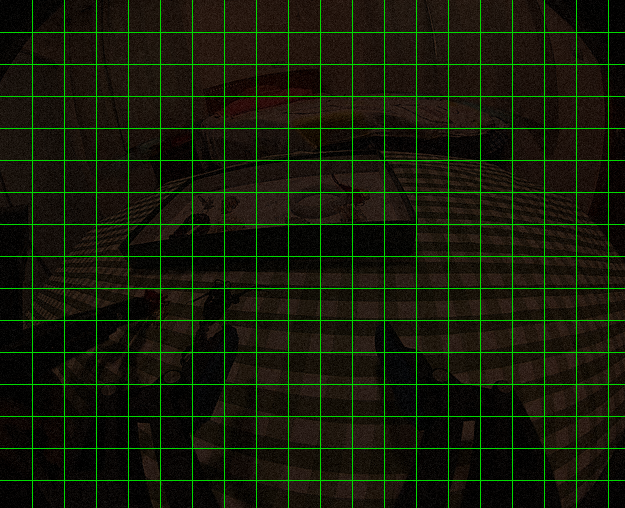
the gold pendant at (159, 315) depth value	7 in
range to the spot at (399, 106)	30 in
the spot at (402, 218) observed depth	8 in
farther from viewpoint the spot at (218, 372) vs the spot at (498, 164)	the spot at (498, 164)
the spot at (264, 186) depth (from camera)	14 in
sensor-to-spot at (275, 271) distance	8 in
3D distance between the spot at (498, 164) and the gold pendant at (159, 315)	70 in
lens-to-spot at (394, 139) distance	25 in
